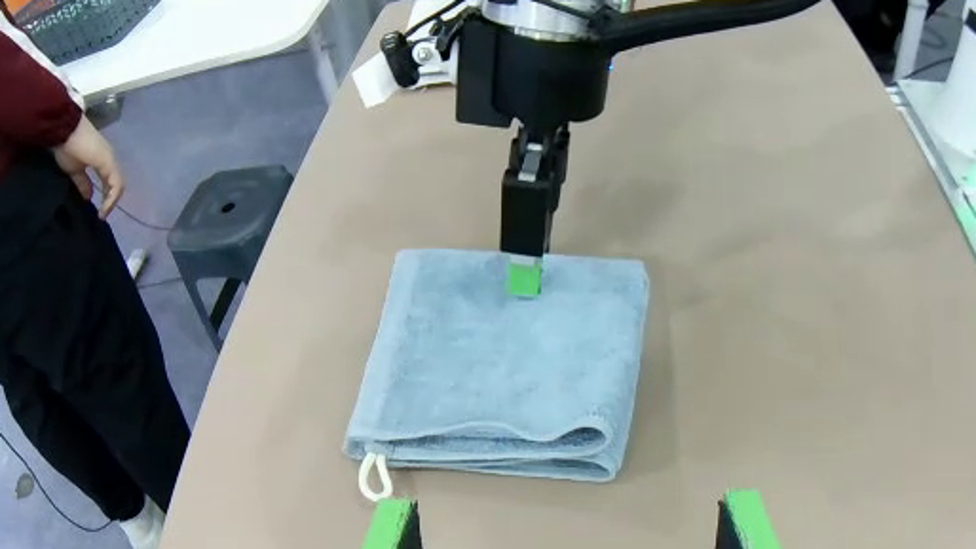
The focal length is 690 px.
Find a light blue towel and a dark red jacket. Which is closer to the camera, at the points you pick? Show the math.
Light blue towel: at (485, 380), depth ≈ 44.7 cm
Dark red jacket: at (21, 105), depth ≈ 56.3 cm
Compare the depths: 44.7 < 56.3
Answer: light blue towel
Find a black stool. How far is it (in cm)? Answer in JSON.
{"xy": [219, 234], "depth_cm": 131.3}
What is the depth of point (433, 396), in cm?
44.1
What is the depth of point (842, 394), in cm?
42.4
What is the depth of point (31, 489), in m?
1.425
